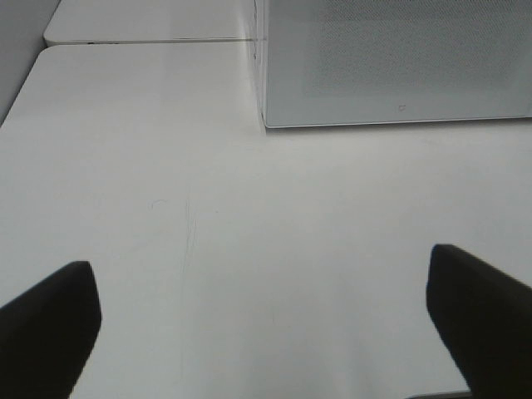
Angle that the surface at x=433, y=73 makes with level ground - 88 deg
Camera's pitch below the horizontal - 51 deg
